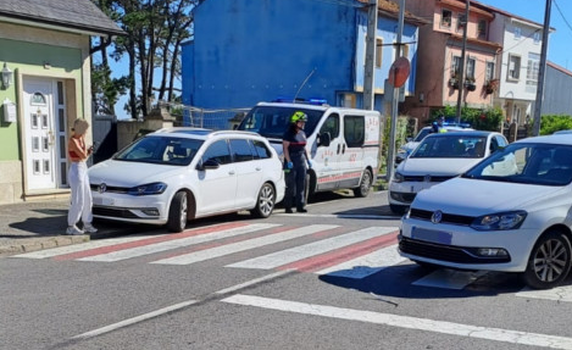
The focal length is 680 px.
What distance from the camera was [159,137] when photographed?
478 inches

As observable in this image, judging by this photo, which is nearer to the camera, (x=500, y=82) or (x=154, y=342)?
(x=154, y=342)

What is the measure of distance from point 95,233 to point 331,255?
13.2 ft

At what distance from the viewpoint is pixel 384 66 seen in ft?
115

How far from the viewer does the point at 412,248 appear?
7699 millimetres

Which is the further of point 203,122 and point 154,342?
point 203,122

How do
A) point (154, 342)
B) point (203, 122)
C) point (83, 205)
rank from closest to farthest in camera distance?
1. point (154, 342)
2. point (83, 205)
3. point (203, 122)

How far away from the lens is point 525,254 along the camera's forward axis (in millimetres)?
7110

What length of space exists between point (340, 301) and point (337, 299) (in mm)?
94

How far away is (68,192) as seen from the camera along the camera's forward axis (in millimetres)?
14955

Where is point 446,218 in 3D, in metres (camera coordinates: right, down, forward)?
(1.74, 0.48, 7.42)

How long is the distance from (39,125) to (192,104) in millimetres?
21944

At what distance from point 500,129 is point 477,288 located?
35.8 metres

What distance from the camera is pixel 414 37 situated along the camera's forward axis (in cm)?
3817

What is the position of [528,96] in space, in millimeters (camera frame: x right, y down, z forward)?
(17947, -5762, 51458)

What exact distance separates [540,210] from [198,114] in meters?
23.3

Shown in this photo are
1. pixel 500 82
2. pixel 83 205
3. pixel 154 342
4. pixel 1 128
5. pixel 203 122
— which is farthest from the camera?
pixel 500 82

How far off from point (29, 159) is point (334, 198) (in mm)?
7426

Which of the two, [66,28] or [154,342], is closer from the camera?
[154,342]

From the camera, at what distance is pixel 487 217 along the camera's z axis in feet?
23.4

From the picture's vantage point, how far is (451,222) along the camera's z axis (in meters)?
7.36

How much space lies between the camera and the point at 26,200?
13.9 metres

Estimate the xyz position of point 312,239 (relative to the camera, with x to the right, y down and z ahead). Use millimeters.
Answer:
(411, 1004, 10484)
